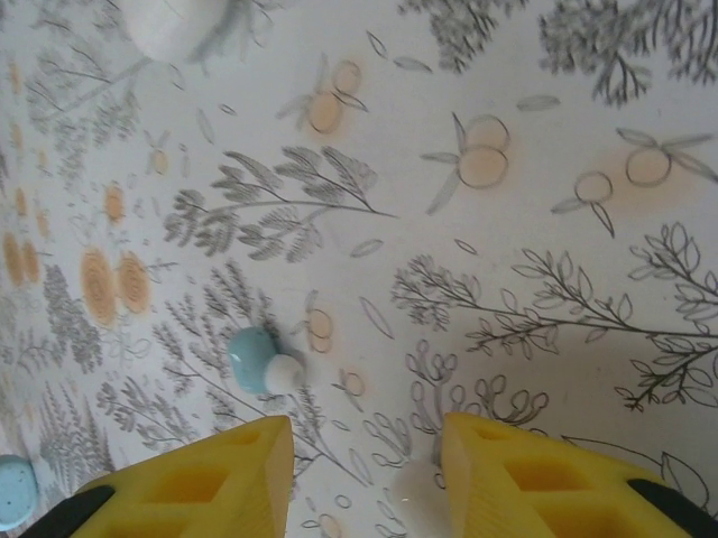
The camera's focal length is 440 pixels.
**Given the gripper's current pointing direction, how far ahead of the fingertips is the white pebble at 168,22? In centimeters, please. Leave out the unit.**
7.8

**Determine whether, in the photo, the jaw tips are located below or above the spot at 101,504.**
above

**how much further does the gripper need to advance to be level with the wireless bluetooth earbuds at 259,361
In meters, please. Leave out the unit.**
0.041

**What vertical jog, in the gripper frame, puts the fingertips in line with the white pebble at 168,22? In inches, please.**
up by 3.3

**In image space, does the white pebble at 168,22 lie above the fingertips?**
yes

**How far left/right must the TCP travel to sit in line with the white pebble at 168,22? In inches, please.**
left by 2.3

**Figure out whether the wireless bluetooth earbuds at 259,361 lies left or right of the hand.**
left

